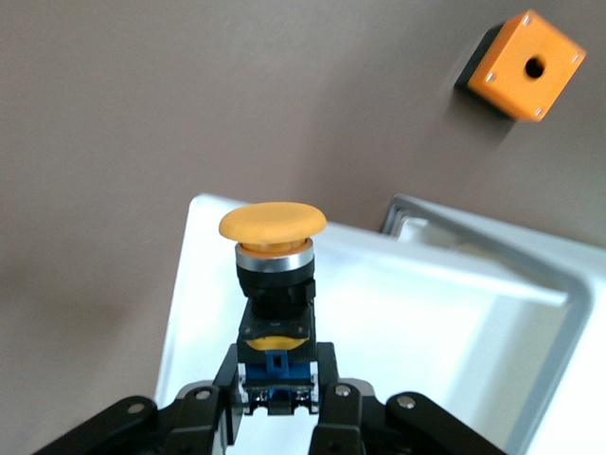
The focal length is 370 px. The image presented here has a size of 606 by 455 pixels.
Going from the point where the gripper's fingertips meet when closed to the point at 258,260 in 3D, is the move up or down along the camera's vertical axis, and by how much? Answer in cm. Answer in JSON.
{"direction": "up", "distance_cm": 4.9}

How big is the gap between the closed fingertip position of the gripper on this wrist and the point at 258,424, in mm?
169

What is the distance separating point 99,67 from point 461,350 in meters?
0.440

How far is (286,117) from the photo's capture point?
0.412 m

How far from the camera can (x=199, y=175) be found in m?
0.422

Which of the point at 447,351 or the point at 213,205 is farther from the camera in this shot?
the point at 447,351

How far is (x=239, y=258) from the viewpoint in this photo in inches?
5.14

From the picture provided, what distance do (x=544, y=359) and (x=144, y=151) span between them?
1.357 ft

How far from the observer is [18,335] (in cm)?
46.2

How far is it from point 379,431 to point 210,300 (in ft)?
0.499

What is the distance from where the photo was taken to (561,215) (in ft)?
1.557

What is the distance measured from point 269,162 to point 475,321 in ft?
0.884

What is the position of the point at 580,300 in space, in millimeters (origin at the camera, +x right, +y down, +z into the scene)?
(159, 41, 209)

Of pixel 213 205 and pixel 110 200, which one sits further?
pixel 110 200

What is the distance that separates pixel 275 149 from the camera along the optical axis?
0.421m

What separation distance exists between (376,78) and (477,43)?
120 mm

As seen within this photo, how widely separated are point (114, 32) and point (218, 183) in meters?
0.184

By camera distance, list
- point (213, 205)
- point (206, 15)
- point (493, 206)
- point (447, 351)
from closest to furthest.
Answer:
point (213, 205), point (447, 351), point (206, 15), point (493, 206)

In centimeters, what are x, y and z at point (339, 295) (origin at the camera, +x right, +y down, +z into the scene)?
(2.5, 4.9, 27.1)

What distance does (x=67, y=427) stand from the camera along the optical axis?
1.665ft

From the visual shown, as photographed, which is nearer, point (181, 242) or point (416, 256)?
point (416, 256)

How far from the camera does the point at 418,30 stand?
1.301 ft

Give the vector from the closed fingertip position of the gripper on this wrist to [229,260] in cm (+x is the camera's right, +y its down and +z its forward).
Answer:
(-3.6, -4.0, 6.3)

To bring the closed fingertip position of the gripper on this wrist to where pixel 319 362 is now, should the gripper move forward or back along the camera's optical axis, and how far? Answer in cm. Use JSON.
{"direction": "back", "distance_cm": 2.5}

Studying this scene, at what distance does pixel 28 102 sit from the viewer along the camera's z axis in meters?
0.385

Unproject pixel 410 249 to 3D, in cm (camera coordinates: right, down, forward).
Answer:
(7.4, 1.5, 25.8)

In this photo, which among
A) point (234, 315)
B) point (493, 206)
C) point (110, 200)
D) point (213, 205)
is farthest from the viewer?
point (493, 206)
